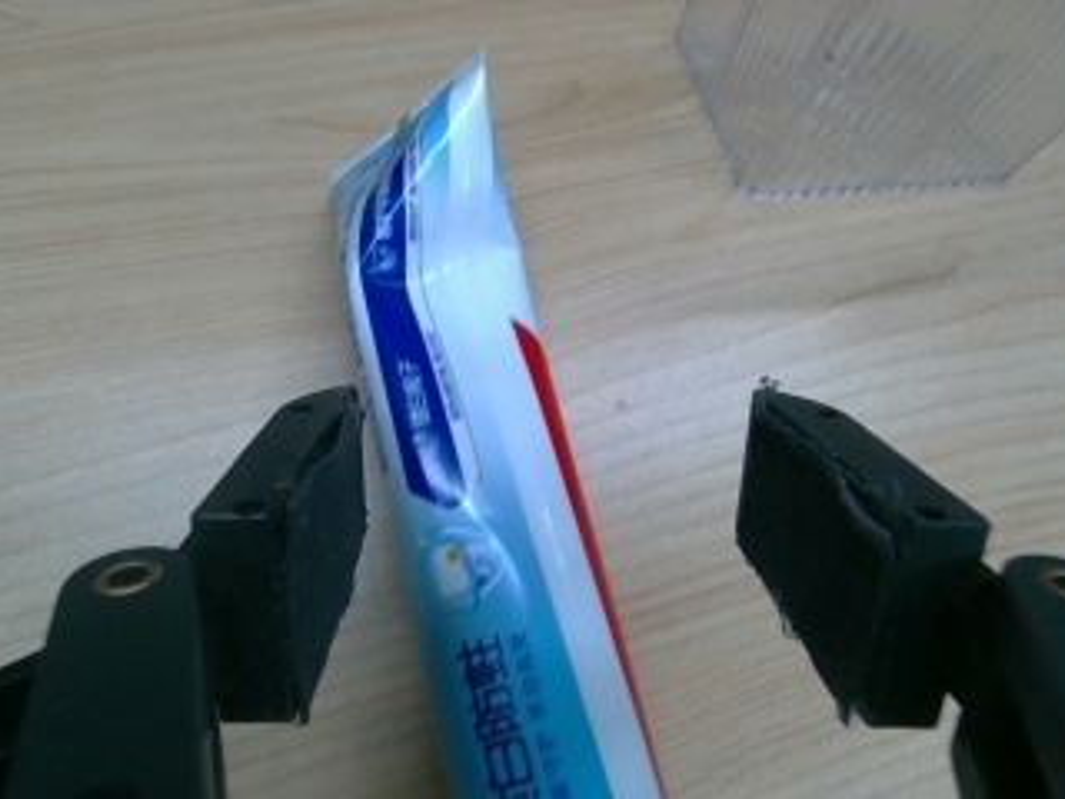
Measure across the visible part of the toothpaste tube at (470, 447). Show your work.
True size ≈ 3.9 cm
Endpoints: (385, 469), (559, 426)
Size in pixels = √((559 - 385)² + (469 - 426)²) = 179 px
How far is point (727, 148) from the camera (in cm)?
23.0
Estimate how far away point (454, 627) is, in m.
0.127
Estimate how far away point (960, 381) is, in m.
0.204
